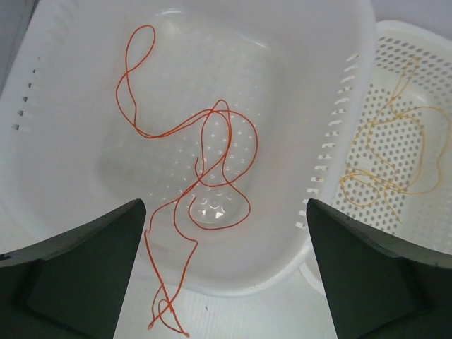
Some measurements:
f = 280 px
Find: distance between gripper tips and the holey basket located at 287,61. In cm, please. 31.6 cm.
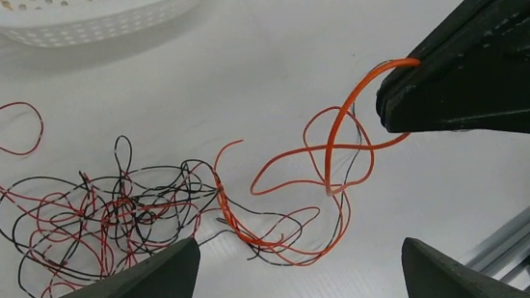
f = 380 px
Find: distance between gripper tips and the holey basket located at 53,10. In cm, please. 24.7 cm.
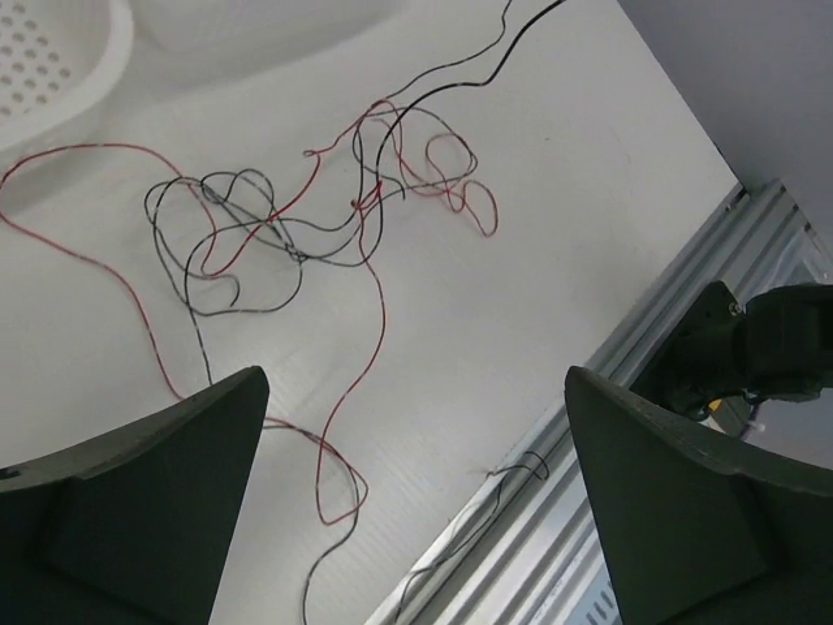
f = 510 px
Find: distance between gripper tips and the holey basket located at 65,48. In cm, please. 35.3 cm.
